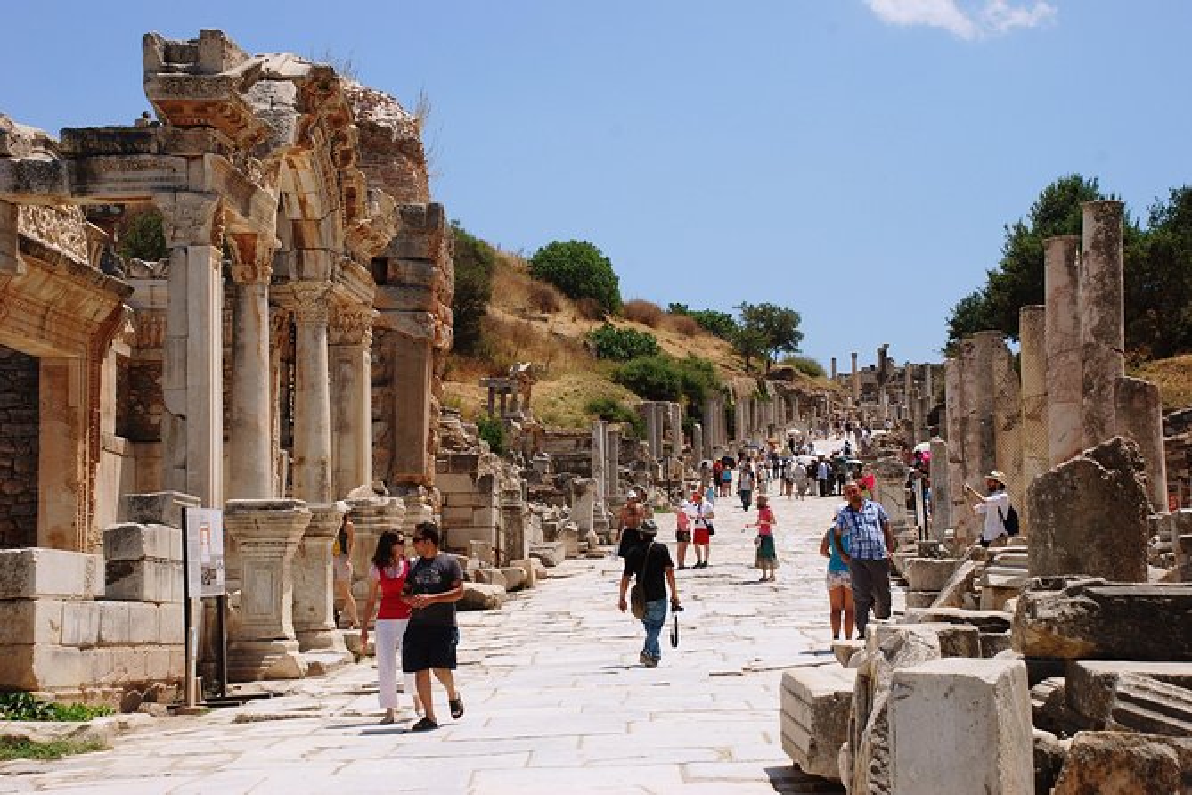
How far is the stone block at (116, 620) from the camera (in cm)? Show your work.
Edges: (113, 602), (113, 644)
True size ≈ 31.7 cm
Size in the image = 644 − 602 = 42 px
Focal length ≈ 1660 px
Depth = focal length × true size ÷ size in the image = 1660 × 31.7 ÷ 42 = 1252.9 cm
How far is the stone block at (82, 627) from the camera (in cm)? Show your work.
Edges: (80, 601), (80, 647)
True size ≈ 33.4 cm
Size in the image = 647 − 601 = 46 px
Depth = focal length × true size ÷ size in the image = 1660 × 33.4 ÷ 46 = 1205.3 cm
